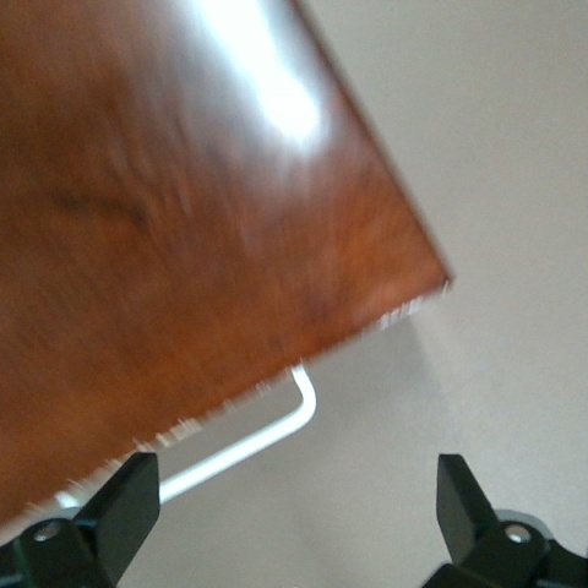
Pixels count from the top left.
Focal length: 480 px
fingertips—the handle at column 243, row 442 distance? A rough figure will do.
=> About 285 mm straight-line.
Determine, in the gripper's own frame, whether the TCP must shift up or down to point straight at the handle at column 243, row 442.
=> It's down in the gripper's frame.
